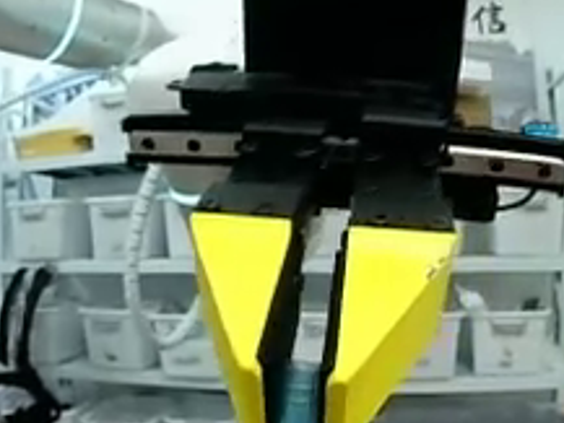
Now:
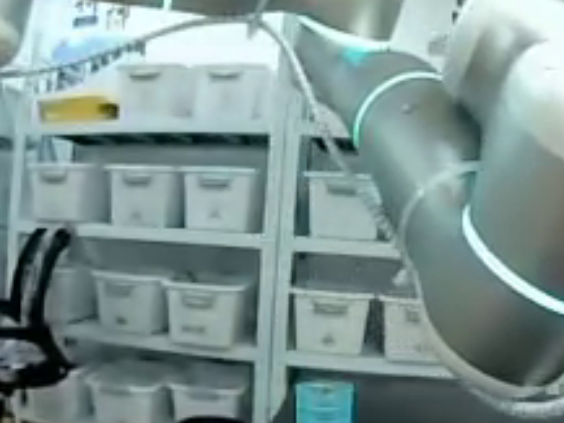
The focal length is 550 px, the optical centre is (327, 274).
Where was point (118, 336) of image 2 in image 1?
[109, 373]
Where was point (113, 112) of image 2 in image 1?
[87, 144]
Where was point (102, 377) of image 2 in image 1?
[98, 416]
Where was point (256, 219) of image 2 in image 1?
hidden
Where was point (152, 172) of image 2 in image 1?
[130, 203]
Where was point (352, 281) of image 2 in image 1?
hidden
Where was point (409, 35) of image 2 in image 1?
hidden
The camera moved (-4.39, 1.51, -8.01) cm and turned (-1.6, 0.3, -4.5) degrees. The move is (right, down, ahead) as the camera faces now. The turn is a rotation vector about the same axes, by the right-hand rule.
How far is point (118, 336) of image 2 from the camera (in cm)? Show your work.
In image 1: (109, 373)
Lens distortion: too large to triangulate
Estimated depth ≈ 205.0 cm
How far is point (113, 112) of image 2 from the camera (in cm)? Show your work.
In image 1: (87, 144)
Lens distortion: too large to triangulate
Estimated depth ≈ 207.4 cm
